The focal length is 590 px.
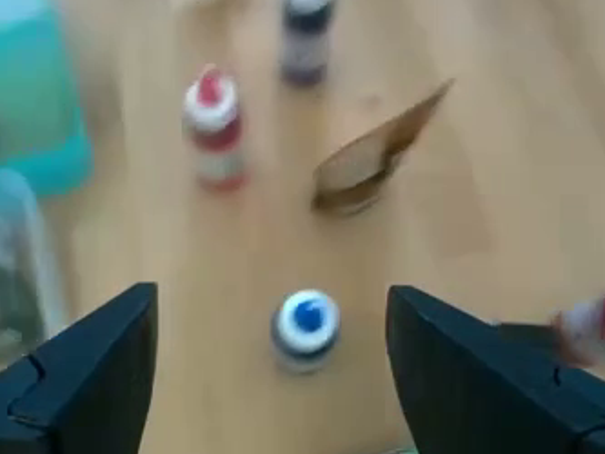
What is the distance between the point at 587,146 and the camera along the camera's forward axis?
43.9 cm

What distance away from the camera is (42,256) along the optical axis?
0.361m

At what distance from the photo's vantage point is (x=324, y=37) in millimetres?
396

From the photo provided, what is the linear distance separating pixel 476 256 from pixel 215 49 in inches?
9.58

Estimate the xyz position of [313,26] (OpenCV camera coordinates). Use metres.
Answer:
(0.006, -0.129, 0.379)

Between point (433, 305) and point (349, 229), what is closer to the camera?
point (433, 305)

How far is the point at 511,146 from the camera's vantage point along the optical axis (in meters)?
0.435

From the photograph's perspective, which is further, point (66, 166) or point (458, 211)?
point (458, 211)

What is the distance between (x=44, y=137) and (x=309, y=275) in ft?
0.724

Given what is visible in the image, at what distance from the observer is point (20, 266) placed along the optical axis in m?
0.333

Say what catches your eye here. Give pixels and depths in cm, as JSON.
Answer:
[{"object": "blue-capped bottle", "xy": [306, 325], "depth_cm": 28.3}]

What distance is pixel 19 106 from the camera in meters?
0.424

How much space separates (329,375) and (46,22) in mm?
351

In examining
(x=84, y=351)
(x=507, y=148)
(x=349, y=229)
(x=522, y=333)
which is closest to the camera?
(x=84, y=351)

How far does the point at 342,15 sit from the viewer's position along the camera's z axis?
0.467m

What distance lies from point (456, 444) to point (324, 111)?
37.0 centimetres

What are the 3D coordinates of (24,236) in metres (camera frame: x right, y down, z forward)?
(-0.175, 0.007, 0.351)

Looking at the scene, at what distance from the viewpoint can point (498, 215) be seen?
1.366ft
